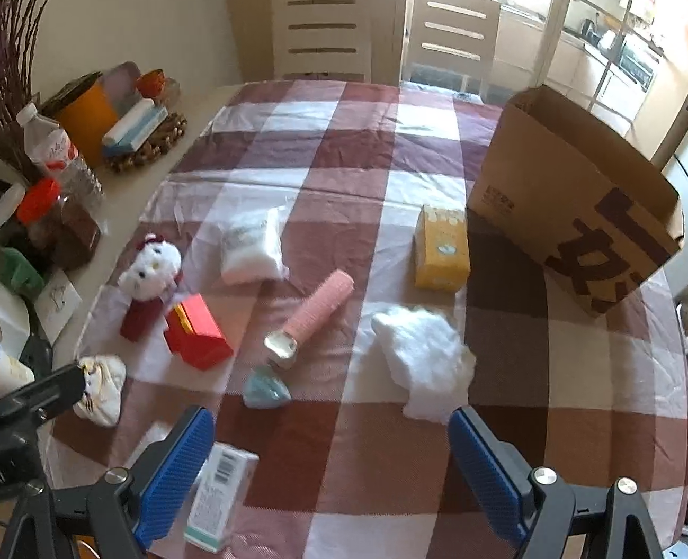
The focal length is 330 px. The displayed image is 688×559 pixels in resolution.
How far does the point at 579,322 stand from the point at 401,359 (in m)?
0.250

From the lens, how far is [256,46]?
1060 millimetres

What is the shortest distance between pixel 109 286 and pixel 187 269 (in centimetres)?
11.7

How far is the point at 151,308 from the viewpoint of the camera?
0.300 m

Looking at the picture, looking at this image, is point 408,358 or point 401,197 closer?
point 408,358

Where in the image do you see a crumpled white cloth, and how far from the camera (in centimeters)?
(428,359), 25.7 centimeters

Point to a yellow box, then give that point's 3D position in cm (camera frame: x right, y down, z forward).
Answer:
(441, 248), at (9.5, -3.1, 30.7)

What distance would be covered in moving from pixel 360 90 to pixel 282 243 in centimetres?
40.4

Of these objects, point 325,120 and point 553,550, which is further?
point 325,120

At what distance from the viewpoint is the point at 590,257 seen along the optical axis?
0.911ft

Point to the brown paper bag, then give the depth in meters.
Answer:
[573, 199], 0.259 meters

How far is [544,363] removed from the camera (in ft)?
0.962

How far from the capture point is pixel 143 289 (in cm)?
28.7

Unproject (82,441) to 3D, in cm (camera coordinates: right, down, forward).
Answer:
(-28.5, 16.7, 23.4)

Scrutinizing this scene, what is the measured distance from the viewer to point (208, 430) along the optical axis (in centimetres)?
10.4

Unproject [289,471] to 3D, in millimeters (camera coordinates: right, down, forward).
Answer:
(-45, 164, 241)

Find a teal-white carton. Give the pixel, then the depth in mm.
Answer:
[222, 495], 197 mm

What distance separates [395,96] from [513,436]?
588 mm

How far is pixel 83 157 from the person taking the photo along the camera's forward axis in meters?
0.440

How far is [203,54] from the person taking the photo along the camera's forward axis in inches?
34.76

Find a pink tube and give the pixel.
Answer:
[313, 309]

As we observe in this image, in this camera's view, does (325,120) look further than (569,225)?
Yes
